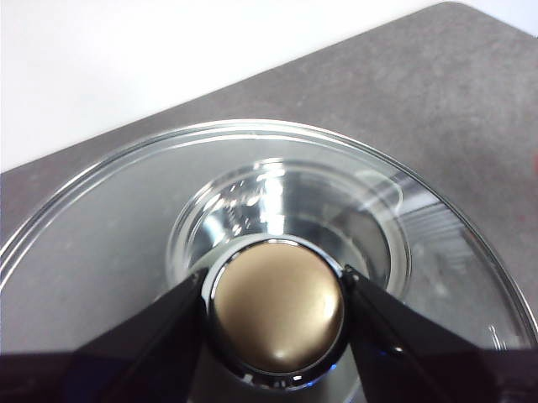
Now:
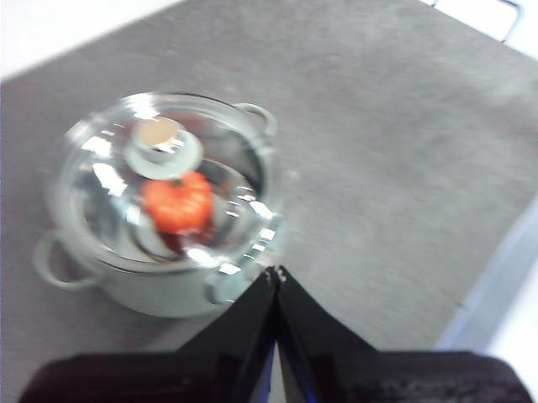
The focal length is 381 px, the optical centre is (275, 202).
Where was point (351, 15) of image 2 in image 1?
[497, 73]
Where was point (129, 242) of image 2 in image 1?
hidden
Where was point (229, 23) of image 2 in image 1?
[359, 76]
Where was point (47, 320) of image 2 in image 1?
hidden
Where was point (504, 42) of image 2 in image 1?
out of view
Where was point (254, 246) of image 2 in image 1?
hidden
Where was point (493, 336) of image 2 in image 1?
out of view
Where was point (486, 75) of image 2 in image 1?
out of view
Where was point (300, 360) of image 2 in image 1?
on the gripper
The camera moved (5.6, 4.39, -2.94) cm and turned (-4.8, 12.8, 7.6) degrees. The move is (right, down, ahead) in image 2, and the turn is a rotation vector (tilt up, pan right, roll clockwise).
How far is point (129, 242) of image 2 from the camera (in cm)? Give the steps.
In image 1: hidden, so can't triangulate
Depth ~ 45.5 cm
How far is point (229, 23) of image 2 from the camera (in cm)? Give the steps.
In image 1: (359, 76)
Lens distortion: small
With the camera's turn undone = (359, 76) rotated by (4.8, -12.8, -7.6) degrees = (254, 38)
Parallax in x = 254 - 229 = 25 px
Pixels from centre = 254 - 275 = -21 px
Depth = (focal length * move right - pixels from centre * move ahead) / parallax = (381 * 5.6 - (-21) * (-2.94)) / 25 = (2133.6 - 61.74) / 25 = 2071.86 / 25 = 82.9 cm
